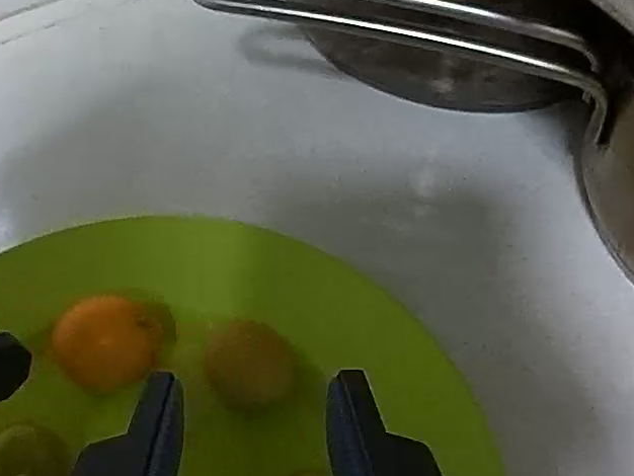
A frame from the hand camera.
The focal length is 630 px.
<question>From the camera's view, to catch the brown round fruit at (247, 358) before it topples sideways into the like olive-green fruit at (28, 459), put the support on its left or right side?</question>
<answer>Left.</answer>
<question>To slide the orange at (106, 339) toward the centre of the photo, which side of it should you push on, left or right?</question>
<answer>Left.</answer>
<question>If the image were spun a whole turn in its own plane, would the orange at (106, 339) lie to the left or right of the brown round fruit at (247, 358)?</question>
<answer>Left.</answer>
